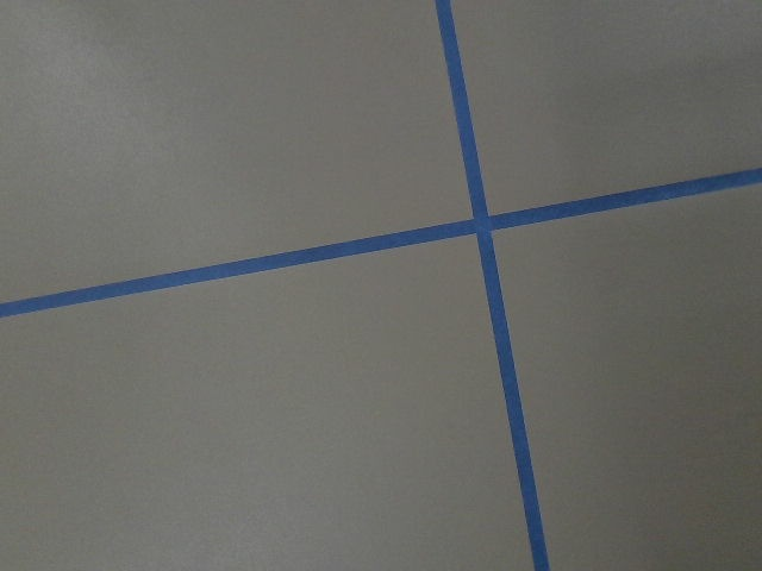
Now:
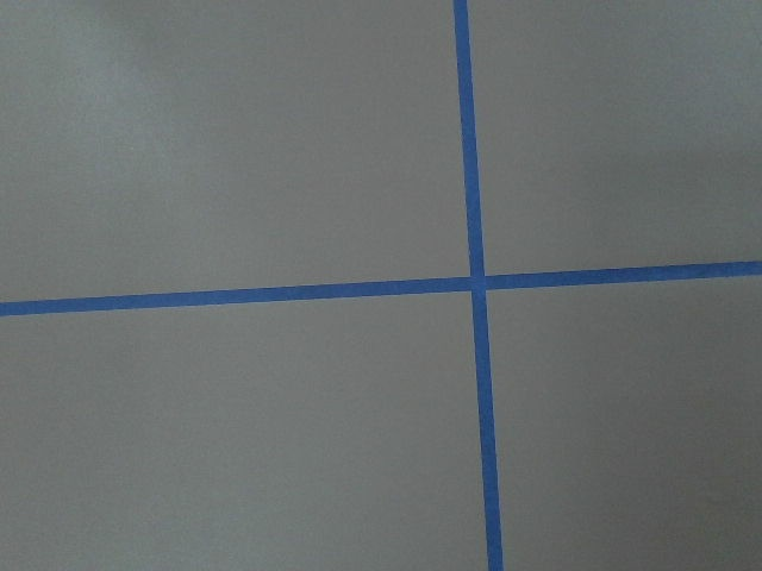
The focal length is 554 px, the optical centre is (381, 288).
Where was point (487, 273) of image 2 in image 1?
[490, 213]
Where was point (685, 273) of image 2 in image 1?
[693, 188]
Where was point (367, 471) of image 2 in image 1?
[392, 427]
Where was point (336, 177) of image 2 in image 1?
[324, 134]
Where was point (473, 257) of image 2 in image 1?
[474, 199]
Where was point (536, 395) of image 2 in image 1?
[554, 331]
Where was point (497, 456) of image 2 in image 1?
[521, 396]
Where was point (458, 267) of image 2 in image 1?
[461, 211]
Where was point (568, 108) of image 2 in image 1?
[555, 32]
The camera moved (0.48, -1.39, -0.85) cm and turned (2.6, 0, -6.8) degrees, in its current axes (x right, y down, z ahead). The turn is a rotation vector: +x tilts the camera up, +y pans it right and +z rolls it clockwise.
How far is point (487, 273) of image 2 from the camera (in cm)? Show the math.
In image 1: (490, 213)
Lens distortion: small
Corrected for the turn = (490, 213) rotated by (-2.6, 0, 6.8) degrees = (496, 252)
Disparity in y = 252 - 273 = -21 px
Pixels from centre = 252 - 288 = -36 px
Depth = (focal length · move down - pixels from centre · move ahead) / disparity = (554 · (-1.39) - (-36) · (-0.85)) / (-21) = (-770.06 - 30.6) / (-21) = -800.66 / (-21) = 38.1 cm
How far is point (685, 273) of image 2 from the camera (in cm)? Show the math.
In image 1: (693, 188)
Lens distortion: small
Corrected for the turn = (693, 188) rotated by (-2.6, 0, 6.8) degrees = (699, 251)
Disparity in y = 251 - 273 = -22 px
Pixels from centre = 251 - 288 = -37 px
Depth = (focal length · move down - pixels from centre · move ahead) / disparity = (554 · (-1.39) - (-37) · (-0.85)) / (-22) = (-770.06 - 31.45) / (-22) = -801.51 / (-22) = 36.4 cm
